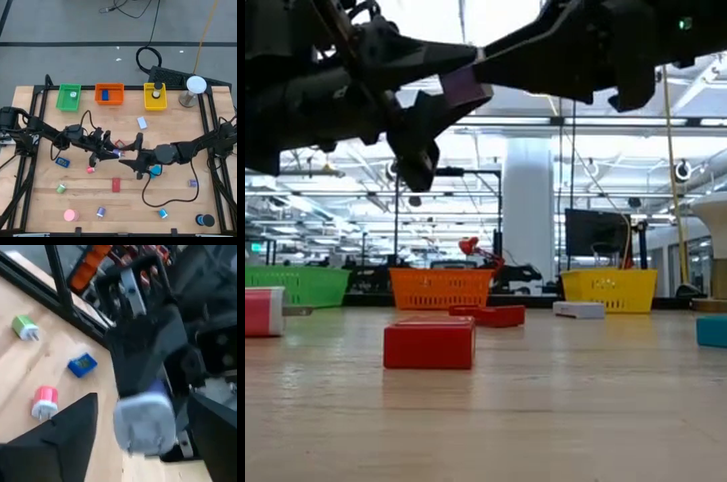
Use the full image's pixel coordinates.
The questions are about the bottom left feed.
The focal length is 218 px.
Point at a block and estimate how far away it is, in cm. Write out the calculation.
Pixel: (141, 422)
Opposite edges: (114, 427), (174, 412)
Span in pixels = √((174 - 114)² + (427 - 412)²) = 62 px
Physical span ≈ 3.0 cm
Distance from the camera = focal length × physical span / span in pixels = 218 × 3.0 / 62 = 10.5 cm
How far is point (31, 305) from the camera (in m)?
0.469
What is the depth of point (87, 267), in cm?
202.0
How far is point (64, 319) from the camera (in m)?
0.515
